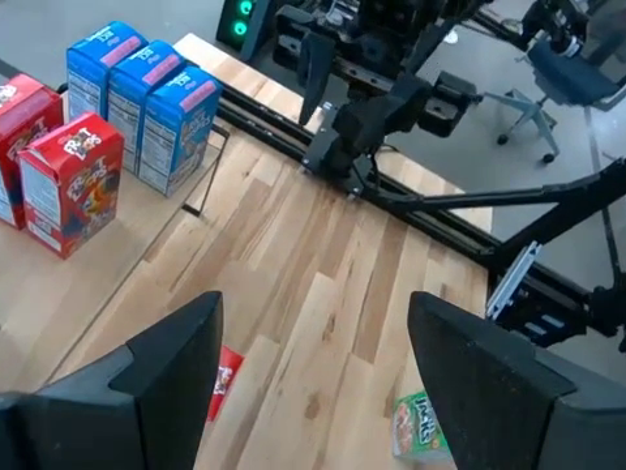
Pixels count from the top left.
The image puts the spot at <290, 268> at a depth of 668 mm.
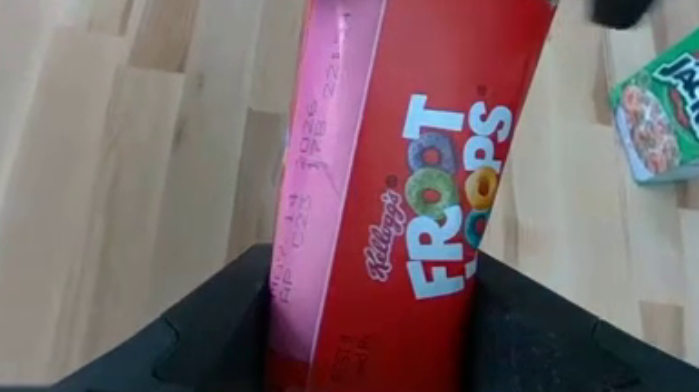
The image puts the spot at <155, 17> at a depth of 391 mm.
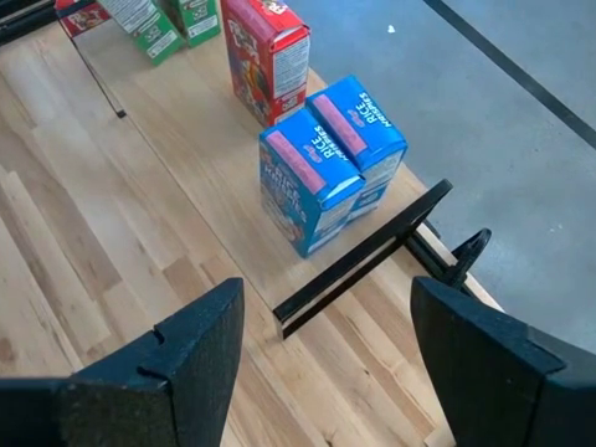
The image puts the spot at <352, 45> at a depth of 1782 mm.
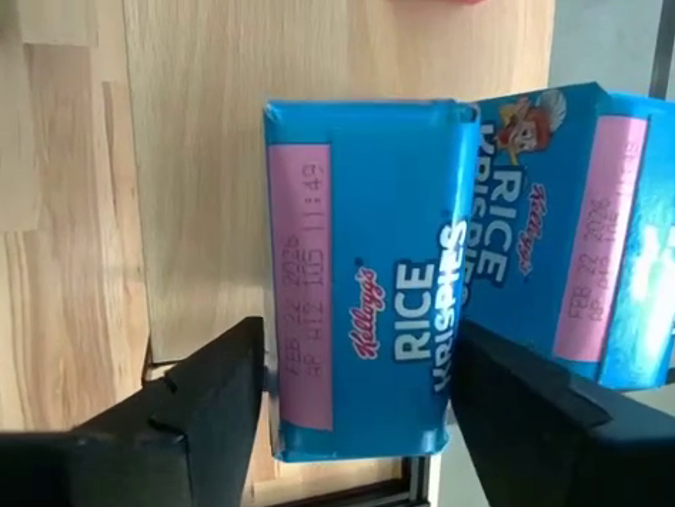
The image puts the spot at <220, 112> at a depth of 187 mm.
